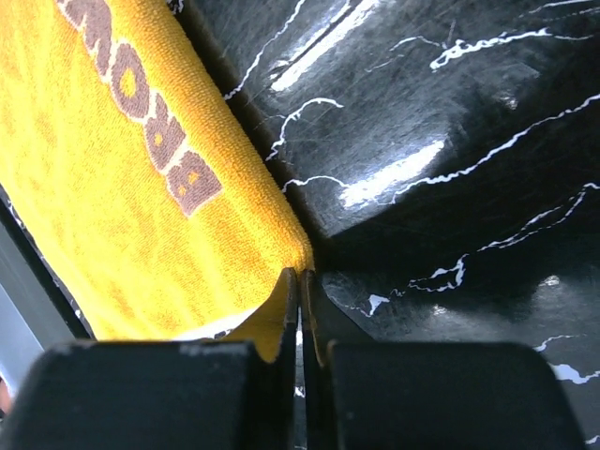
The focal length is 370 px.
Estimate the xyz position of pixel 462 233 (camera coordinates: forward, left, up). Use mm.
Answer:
(116, -50, -2)

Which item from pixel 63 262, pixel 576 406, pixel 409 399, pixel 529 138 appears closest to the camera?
pixel 409 399

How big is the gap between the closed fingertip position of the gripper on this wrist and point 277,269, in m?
0.010

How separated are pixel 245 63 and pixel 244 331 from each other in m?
0.100

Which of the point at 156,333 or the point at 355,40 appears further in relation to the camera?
the point at 156,333

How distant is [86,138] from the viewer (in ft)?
0.658

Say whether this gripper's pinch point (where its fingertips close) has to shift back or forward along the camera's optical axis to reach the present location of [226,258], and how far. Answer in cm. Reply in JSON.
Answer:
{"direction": "forward", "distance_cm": 2.0}

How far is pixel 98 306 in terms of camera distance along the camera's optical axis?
281 mm

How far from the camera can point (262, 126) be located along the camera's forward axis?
14.3 cm

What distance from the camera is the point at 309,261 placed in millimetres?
148

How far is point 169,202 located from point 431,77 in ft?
0.431

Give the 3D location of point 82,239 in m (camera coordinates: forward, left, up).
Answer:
(0.250, 0.152, -0.007)

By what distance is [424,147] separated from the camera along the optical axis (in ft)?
0.367

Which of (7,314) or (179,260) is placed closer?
(179,260)

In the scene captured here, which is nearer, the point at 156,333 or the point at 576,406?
the point at 576,406

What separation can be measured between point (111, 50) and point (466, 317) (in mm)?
182

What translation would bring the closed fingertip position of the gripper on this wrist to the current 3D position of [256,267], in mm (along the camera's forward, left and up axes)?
(10, 19, 3)

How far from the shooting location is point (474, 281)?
119 millimetres

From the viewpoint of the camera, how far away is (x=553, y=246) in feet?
0.337

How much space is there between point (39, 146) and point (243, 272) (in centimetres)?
17.7

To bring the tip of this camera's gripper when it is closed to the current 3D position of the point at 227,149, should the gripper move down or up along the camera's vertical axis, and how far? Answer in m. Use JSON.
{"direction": "up", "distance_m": 0.051}

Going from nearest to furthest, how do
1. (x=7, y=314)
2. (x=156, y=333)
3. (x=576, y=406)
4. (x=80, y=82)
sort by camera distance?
(x=576, y=406) < (x=80, y=82) < (x=156, y=333) < (x=7, y=314)

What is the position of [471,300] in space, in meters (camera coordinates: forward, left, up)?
(0.122, -0.056, -0.024)

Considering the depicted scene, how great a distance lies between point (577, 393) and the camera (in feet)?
0.376

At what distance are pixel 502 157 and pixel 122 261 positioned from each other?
218 millimetres

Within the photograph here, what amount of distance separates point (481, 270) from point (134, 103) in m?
0.159

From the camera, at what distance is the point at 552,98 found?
90 mm
